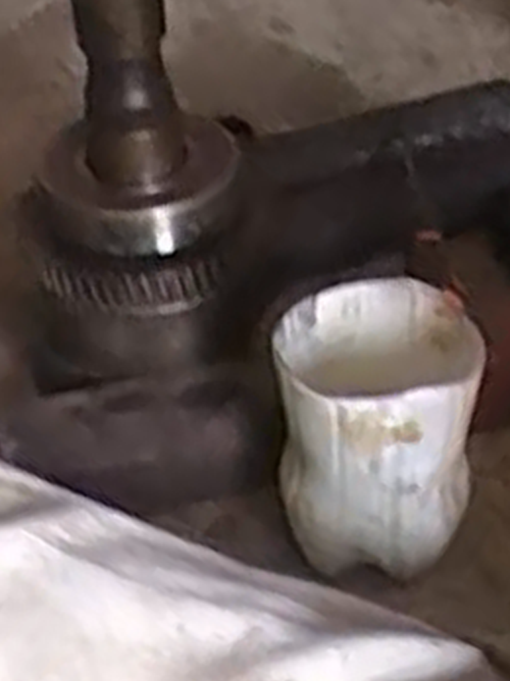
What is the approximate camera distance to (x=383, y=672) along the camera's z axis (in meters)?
0.416

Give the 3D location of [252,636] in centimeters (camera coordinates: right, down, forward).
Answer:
(-0.1, 9.3, 40.1)

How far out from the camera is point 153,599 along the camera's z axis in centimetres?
39.9

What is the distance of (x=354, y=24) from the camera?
1200mm

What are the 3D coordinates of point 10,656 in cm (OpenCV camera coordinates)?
(-6.9, 9.0, 36.9)

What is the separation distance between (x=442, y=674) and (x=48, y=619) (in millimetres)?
138

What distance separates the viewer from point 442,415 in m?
0.565

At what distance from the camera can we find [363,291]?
625 millimetres

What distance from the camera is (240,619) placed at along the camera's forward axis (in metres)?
0.405

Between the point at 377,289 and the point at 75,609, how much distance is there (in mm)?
286

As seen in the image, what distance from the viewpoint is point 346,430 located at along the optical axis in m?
0.566

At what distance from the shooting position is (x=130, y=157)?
66.8cm

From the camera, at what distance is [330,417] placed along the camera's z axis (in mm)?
566

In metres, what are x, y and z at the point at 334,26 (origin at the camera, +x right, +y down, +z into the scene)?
(0.075, -0.291, 1.215)

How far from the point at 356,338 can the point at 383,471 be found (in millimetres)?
85
